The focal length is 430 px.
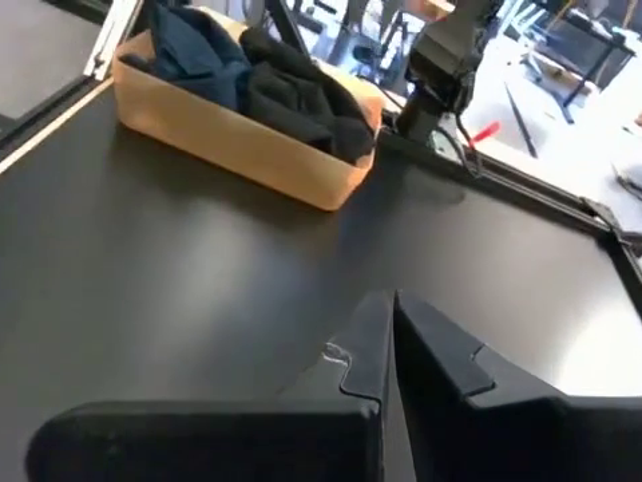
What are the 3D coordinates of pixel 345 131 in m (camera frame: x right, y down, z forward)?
(0.025, -0.109, 0.436)

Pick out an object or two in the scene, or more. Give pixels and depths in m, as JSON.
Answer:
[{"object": "tan basket", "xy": [246, 121], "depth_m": 0.397}, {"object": "navy towel", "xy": [197, 48], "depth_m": 0.408}, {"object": "black towel", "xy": [296, 93], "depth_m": 0.436}]

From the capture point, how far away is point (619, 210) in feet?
9.542

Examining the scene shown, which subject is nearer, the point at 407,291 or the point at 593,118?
the point at 407,291

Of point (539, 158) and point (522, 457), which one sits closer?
point (522, 457)

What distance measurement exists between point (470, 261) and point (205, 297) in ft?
0.983

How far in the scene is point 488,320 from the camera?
1.415 ft

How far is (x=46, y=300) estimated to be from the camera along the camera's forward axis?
11.52 inches

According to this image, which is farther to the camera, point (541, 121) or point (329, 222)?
point (541, 121)

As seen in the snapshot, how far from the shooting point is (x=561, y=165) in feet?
10.133

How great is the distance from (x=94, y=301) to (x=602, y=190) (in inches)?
140.30

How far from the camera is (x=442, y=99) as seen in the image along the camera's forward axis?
556 mm

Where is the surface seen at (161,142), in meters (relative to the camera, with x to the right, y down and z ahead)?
(-0.155, -0.096, 0.438)

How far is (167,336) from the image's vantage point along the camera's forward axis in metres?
0.304

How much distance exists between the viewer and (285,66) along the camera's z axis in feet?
1.504

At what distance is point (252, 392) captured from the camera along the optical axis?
0.298 metres

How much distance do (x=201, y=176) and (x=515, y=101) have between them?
12.955ft

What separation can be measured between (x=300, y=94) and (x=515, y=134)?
3146 mm
